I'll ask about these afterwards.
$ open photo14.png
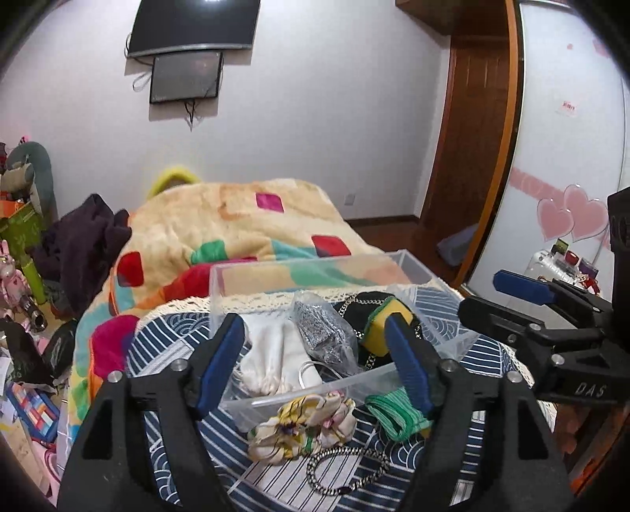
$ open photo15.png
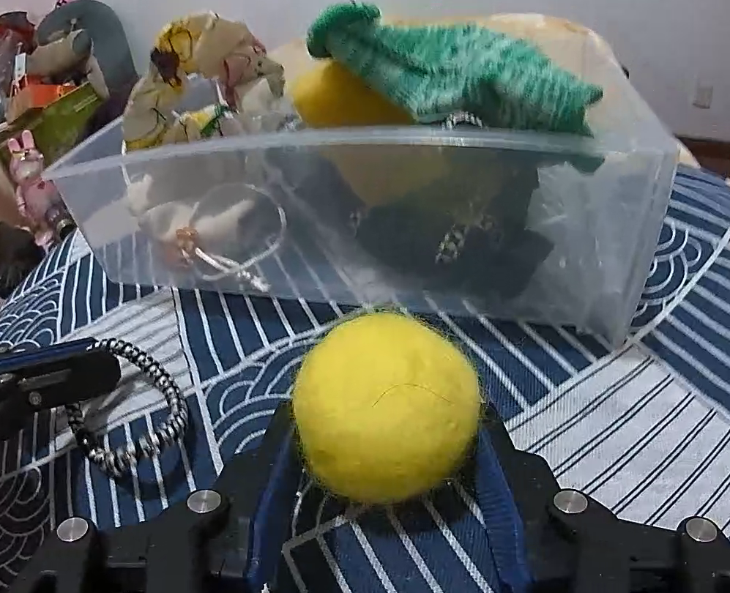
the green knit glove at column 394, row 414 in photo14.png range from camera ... 5.9 in.
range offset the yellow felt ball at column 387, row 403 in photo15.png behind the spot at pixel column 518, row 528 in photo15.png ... 0.9 in.
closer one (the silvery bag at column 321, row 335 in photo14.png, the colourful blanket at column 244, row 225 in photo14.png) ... The silvery bag.
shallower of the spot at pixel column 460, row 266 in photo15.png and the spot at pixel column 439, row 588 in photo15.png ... The spot at pixel column 439, row 588 in photo15.png.
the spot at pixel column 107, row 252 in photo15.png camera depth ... 7.9 in.
